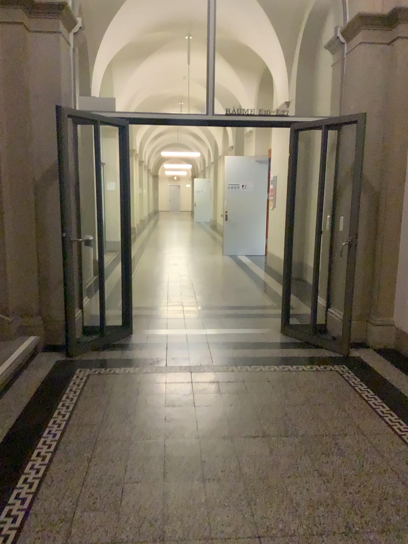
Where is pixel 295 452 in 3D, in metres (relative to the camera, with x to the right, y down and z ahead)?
(0.52, 1.04, 2.53)

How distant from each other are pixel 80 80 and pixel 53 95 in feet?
1.75

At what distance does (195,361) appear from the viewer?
390 cm

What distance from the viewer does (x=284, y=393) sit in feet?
10.8

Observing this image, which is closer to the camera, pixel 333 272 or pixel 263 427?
pixel 263 427

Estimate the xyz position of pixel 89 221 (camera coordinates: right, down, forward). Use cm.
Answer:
(-121, -48, 482)

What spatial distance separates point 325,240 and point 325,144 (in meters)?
1.01

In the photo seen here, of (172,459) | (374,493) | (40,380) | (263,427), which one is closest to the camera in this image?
(374,493)

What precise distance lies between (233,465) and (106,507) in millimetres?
691

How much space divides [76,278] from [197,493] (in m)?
2.78

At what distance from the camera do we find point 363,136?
4.28m

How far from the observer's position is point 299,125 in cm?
434

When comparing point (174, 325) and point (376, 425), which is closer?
point (376, 425)

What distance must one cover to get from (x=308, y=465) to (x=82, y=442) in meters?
1.27

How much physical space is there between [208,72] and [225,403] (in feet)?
10.4

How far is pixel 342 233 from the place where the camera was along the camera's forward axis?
460 cm

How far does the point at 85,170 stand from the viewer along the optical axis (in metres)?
4.65

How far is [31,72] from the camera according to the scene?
3.91 meters

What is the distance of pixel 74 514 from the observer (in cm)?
202

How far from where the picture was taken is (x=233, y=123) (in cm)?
441

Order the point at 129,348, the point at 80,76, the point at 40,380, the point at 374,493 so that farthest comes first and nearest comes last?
1. the point at 80,76
2. the point at 129,348
3. the point at 40,380
4. the point at 374,493

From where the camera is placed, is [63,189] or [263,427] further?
[63,189]

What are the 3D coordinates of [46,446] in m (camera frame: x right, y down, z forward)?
(-0.88, 1.02, 2.56)
